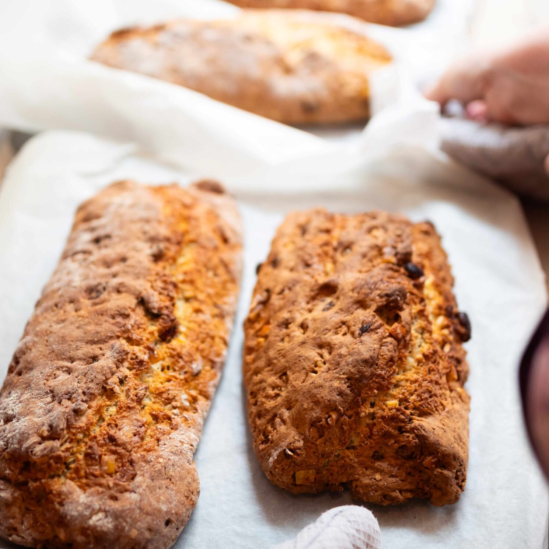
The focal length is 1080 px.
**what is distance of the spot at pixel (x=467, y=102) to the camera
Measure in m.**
0.829 metres.

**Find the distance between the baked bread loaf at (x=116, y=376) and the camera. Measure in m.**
0.651 metres.

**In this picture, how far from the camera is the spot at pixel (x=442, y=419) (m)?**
0.656 metres.

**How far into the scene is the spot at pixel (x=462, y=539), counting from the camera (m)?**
0.631 metres.

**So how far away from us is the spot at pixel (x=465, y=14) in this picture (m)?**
0.956 metres.

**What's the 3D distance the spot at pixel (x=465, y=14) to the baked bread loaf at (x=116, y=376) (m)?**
0.504 metres.

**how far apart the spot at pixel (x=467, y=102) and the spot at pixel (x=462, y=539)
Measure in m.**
0.351 metres.

